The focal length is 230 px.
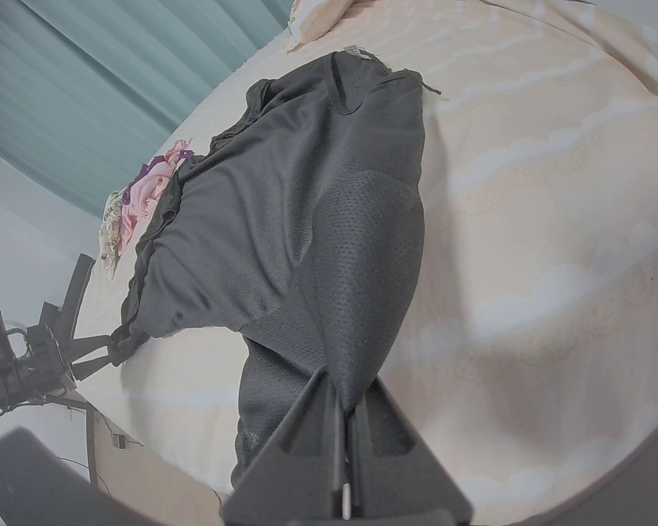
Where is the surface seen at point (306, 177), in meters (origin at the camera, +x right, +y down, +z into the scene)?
(-0.019, -0.068, 0.181)

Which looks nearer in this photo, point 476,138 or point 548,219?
point 548,219

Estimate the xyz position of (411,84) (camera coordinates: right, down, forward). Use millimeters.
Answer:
(63, -136, 144)

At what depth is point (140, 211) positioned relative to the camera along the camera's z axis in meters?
0.55

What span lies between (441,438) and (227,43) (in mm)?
1797

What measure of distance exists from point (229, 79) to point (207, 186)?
0.92 metres

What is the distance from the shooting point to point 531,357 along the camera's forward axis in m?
0.07

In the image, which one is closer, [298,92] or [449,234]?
[449,234]

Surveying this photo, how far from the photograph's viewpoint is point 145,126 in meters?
1.32

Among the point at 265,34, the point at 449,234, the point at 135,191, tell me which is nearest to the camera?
the point at 449,234

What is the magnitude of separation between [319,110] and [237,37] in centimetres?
151.3

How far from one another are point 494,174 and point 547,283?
6.6 centimetres

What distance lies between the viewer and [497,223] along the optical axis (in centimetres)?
10.0

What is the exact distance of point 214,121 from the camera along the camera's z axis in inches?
21.53

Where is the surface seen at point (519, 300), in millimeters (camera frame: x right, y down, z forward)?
(82, 18, 84)

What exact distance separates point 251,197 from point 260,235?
0.185 feet

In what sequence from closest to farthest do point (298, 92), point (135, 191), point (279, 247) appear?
1. point (279, 247)
2. point (298, 92)
3. point (135, 191)

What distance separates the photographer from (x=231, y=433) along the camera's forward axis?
0.14 metres

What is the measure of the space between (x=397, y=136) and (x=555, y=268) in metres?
0.11

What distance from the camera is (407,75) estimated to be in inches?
5.81

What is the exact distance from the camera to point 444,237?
0.11 m

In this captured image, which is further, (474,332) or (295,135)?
(295,135)

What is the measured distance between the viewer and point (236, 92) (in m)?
0.57
